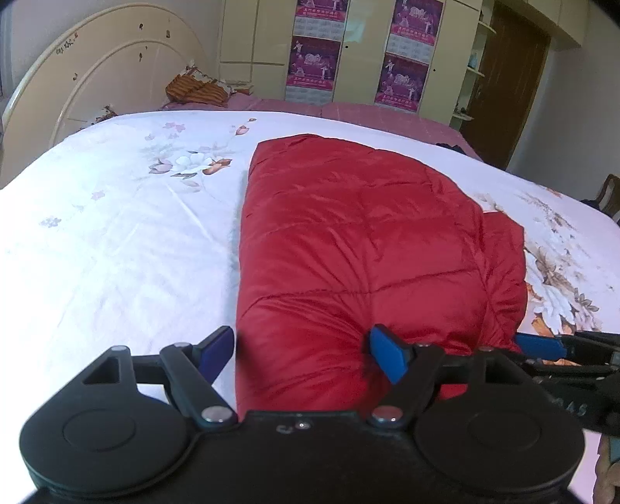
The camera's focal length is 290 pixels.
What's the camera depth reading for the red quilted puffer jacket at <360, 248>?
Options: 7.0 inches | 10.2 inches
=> 7.0 inches
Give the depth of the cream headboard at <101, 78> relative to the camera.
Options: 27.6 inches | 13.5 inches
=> 27.6 inches
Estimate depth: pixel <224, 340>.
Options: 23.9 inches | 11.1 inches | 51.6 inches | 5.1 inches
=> 5.1 inches
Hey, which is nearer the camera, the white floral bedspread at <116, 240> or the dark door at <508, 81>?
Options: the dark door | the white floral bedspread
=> the white floral bedspread
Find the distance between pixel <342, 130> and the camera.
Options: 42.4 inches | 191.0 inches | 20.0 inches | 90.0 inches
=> 20.0 inches
